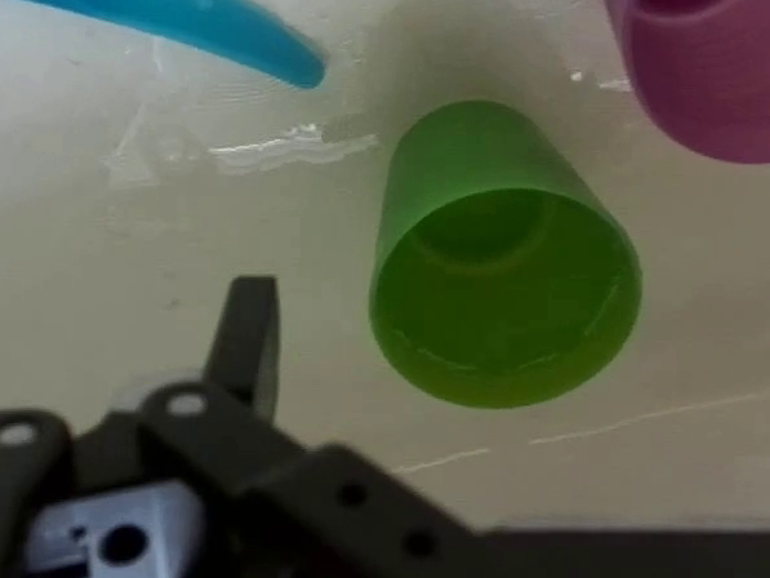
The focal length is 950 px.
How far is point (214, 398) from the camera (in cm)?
11.6
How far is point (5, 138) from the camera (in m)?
0.329
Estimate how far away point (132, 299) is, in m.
0.363
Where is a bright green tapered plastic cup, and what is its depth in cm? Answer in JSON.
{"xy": [504, 281], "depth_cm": 31.8}
